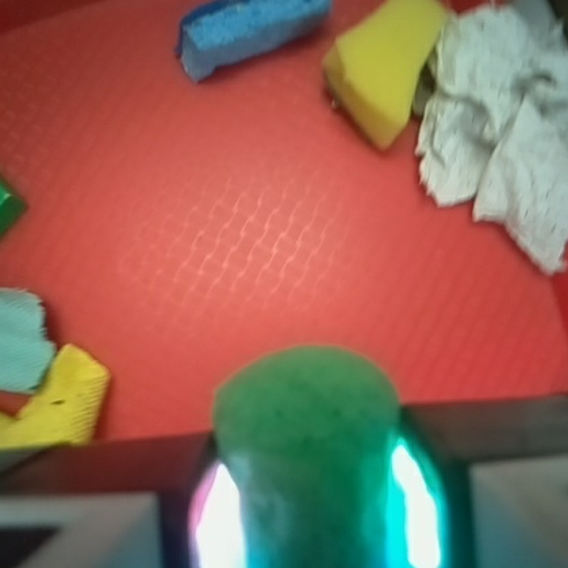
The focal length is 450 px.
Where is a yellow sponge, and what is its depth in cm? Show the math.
Position in the image: (382, 60)
Edge pixels: (346, 109), (445, 9)
Size in the image = sqrt((445 - 346)**2 + (109 - 9)**2) = 141 px
Physical size ~ 5.9 cm
Distance = focal length * physical size / size in the image = 450 * 5.9 / 141 = 18.8 cm
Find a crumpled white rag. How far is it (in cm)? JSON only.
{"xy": [507, 121], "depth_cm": 19.0}
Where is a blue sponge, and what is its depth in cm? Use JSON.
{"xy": [253, 19], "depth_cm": 19.1}
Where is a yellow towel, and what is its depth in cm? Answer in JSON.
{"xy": [6, 422], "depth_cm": 18.9}
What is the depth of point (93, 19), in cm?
20.8
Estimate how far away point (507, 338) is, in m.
0.217
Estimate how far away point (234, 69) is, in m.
0.212
